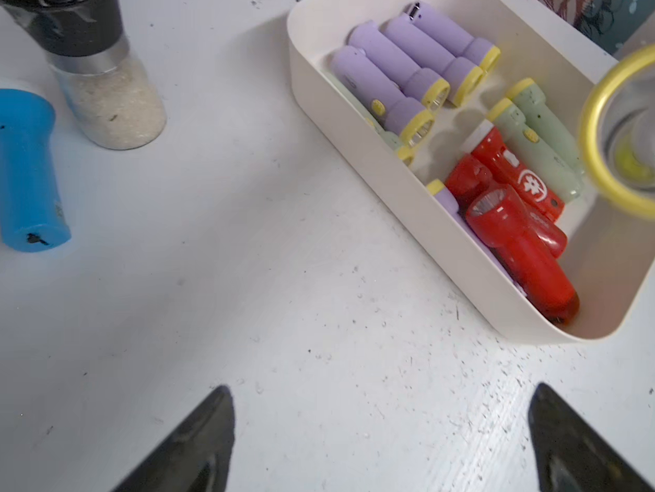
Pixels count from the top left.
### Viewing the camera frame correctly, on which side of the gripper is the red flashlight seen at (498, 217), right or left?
Right.

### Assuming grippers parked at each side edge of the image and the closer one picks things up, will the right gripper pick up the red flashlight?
Yes.

